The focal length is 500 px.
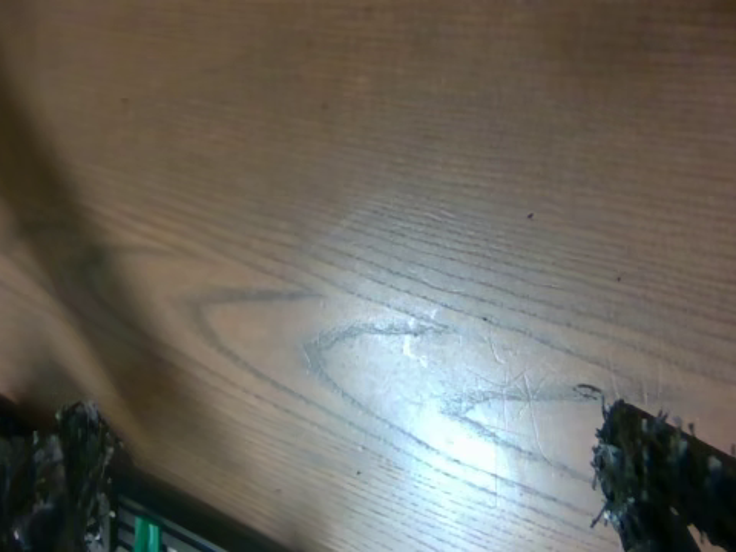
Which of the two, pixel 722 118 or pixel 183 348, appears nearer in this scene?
pixel 722 118

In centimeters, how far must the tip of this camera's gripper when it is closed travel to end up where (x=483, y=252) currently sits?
19.2

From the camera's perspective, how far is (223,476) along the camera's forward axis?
1.217ft

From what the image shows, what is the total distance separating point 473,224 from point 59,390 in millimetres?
383

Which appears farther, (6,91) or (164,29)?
(6,91)

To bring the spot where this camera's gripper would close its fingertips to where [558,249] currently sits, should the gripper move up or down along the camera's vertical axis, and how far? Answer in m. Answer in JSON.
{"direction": "up", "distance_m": 0.048}

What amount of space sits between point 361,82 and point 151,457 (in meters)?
0.331

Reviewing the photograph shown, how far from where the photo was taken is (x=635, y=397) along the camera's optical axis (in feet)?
0.846

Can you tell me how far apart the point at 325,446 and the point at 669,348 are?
20.8 centimetres

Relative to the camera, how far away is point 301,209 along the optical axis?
30.1 centimetres

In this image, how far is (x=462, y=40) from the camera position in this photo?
9.87 inches

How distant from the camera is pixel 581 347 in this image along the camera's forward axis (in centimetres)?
26.2

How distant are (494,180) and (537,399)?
120 mm

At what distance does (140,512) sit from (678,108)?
17.38 inches

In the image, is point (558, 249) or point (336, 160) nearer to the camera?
point (558, 249)

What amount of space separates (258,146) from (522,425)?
22.4 centimetres

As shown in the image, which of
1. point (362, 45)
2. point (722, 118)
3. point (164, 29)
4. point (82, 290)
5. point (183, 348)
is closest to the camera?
point (722, 118)

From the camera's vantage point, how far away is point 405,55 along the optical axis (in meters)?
0.262

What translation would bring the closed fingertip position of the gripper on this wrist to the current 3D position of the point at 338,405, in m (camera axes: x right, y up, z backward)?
(-0.014, -0.049, -0.226)

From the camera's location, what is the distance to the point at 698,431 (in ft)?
0.823

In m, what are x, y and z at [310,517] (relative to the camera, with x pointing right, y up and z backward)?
(-0.041, -0.170, -0.349)

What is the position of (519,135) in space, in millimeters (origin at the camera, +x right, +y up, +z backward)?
(75, 70, -251)

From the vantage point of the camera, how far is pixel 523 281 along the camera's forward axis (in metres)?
0.265

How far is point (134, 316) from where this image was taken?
14.54 inches

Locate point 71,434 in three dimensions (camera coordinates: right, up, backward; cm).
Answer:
(-5.1, -2.8, -8.3)

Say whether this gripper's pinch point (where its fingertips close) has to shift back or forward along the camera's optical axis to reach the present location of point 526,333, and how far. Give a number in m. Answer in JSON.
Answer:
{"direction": "forward", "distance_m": 0.175}

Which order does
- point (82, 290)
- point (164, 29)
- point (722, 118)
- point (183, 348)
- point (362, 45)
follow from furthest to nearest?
point (82, 290) → point (183, 348) → point (164, 29) → point (362, 45) → point (722, 118)
